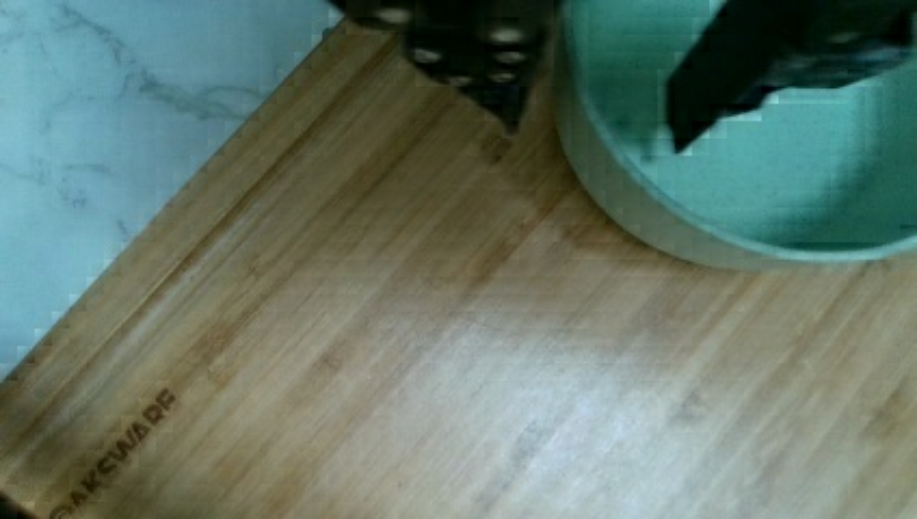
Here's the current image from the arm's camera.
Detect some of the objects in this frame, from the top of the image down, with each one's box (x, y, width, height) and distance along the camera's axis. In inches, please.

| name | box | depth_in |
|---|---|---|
| mint green bowl | [554, 0, 363, 270] | 7.9 |
| wooden cutting board | [0, 24, 917, 495] | 7.9 |

